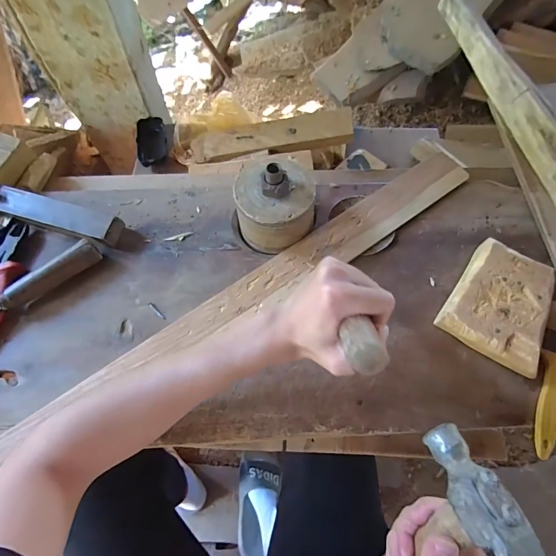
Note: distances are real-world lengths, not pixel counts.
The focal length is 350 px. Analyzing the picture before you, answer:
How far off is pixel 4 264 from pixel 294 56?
5.943 feet

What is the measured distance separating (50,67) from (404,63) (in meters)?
1.258

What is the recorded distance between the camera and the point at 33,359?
0.429 m

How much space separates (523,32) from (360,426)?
6.299ft

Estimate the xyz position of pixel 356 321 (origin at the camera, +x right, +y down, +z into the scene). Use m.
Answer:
(0.060, 0.033, 0.268)

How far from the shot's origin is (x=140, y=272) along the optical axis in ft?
1.538

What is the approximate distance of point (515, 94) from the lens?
530 millimetres

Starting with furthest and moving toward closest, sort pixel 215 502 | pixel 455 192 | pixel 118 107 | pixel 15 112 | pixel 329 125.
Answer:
pixel 215 502 > pixel 15 112 > pixel 118 107 > pixel 329 125 > pixel 455 192

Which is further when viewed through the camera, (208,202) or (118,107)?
(118,107)

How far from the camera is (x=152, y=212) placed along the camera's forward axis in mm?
507

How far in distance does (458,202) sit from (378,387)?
29.4 centimetres

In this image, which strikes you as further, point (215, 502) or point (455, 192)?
point (215, 502)

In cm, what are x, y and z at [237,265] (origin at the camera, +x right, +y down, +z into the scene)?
(-5.4, -1.6, 46.6)

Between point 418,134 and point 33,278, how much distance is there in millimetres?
699

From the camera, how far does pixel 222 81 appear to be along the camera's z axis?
2.138 metres

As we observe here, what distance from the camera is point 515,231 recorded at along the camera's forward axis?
1.560 feet

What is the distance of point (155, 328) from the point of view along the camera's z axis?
43.3 centimetres

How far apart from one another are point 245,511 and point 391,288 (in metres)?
0.771

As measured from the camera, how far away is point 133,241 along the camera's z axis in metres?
0.488

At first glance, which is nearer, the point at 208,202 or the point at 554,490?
the point at 208,202

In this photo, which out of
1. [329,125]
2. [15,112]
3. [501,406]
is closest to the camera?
[501,406]

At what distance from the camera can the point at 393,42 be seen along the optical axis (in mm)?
1338

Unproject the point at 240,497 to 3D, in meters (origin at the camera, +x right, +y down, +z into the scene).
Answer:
(-0.100, 0.576, 0.921)
